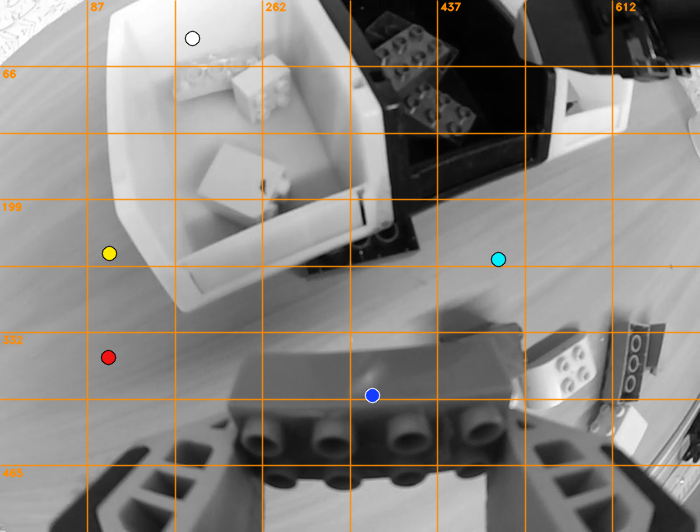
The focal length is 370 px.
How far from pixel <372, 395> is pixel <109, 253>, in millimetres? 207mm
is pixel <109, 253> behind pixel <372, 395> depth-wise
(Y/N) Y
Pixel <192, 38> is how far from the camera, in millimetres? 191mm
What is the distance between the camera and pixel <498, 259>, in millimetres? 233mm
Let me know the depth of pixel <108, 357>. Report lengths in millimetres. 178mm
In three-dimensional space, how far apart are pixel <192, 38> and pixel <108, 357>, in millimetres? 215mm
